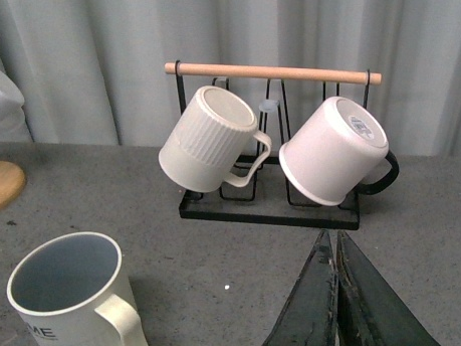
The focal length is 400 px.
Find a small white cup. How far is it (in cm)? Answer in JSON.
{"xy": [339, 145], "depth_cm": 40.0}
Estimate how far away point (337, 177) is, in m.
0.419
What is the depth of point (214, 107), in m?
0.425
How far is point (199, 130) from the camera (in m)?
0.419
